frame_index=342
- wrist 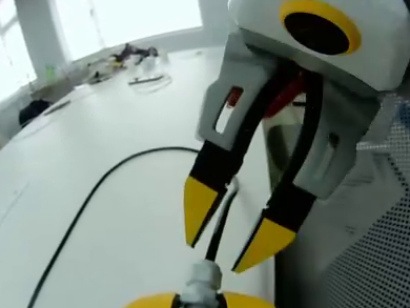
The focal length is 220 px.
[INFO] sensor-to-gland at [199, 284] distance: 9.6 centimetres.
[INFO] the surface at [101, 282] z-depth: 22.4 centimetres.
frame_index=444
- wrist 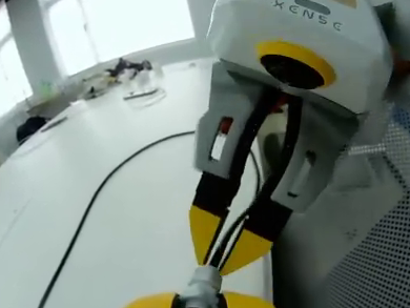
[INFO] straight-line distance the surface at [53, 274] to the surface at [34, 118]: 143.9 centimetres.
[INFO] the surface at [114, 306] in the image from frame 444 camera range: 20.6 centimetres.
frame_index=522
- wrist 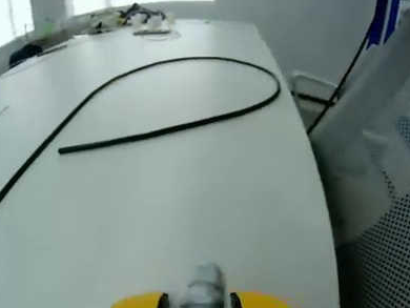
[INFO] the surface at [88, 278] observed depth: 11.3 centimetres.
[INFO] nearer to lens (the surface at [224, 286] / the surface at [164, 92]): The surface at [224, 286].
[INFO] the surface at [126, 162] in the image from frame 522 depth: 20.3 centimetres.
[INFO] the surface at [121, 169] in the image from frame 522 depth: 19.5 centimetres.
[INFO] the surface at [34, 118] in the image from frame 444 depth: 121.8 centimetres.
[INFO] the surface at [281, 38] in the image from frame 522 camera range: 175.0 centimetres.
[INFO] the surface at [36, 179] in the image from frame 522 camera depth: 18.0 centimetres.
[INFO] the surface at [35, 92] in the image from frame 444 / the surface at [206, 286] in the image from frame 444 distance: 325.5 centimetres.
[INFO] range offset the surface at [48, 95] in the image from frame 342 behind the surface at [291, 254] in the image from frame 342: 185.2 centimetres.
